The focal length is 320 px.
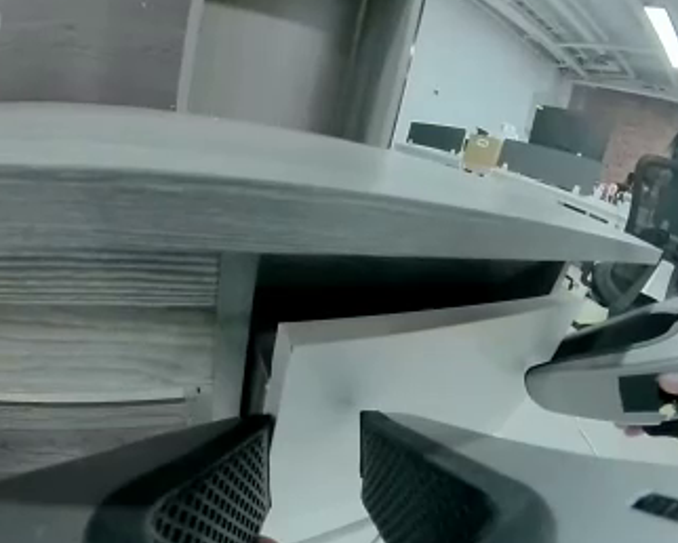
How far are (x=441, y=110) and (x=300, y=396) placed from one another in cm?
412.6

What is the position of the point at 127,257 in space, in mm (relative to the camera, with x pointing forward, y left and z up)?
(74, 56, 3)

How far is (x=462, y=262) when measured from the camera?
0.547 feet

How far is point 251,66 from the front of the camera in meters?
0.393

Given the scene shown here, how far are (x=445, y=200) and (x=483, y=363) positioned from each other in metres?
0.110

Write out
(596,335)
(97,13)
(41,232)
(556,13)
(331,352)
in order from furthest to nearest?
(556,13) → (97,13) → (596,335) → (331,352) → (41,232)

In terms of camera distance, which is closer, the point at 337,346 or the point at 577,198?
the point at 337,346

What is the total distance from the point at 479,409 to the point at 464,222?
140 mm

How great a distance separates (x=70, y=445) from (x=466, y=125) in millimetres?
4483

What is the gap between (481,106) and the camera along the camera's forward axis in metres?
3.697

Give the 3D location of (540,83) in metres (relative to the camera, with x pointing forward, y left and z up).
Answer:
(3.913, -3.021, 2.771)

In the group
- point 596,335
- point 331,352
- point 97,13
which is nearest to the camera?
point 331,352

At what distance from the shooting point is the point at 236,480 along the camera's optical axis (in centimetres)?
8.5

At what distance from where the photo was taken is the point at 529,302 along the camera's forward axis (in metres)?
0.151

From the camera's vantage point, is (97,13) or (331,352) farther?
(97,13)

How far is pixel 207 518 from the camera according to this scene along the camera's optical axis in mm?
69

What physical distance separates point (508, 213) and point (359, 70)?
0.465 metres

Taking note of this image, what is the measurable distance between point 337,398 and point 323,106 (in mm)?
465

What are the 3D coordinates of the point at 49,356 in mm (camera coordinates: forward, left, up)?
(76, 90, -27)

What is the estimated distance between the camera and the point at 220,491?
0.246 feet

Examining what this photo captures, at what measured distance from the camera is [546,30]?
3257 mm

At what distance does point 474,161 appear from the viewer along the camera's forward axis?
8.141 ft

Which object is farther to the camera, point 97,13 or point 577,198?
point 577,198
